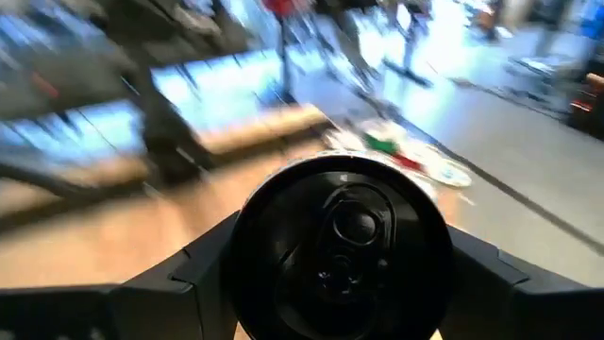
Question: I want the one farther from the camera, the spot at (x=380, y=253) or the spot at (x=585, y=77). Use a full sentence.
Answer: Between the spot at (x=585, y=77) and the spot at (x=380, y=253), the one that lies farther from the camera is the spot at (x=585, y=77).

Question: Is the separation between the spot at (x=302, y=85) and the camera under 600 cm? Answer yes or no.
Answer: Yes

Question: i need the depth for the spot at (x=287, y=134)
A rough figure will do. Use a full sentence.
Answer: In this image, the depth of the spot at (x=287, y=134) is roughly 78 cm.

Question: Has the spot at (x=542, y=183) got more than 80 cm of space between it and the camera? Answer yes or no.
Answer: Yes

